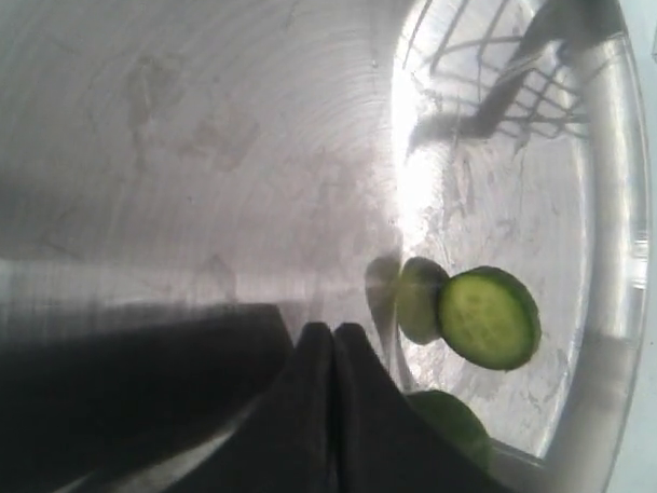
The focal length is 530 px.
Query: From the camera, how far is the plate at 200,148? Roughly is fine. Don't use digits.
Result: eleven centimetres
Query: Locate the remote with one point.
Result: not visible
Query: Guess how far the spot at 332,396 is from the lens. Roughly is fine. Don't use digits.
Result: nine centimetres
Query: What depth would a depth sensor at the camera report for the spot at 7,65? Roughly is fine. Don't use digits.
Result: nine centimetres
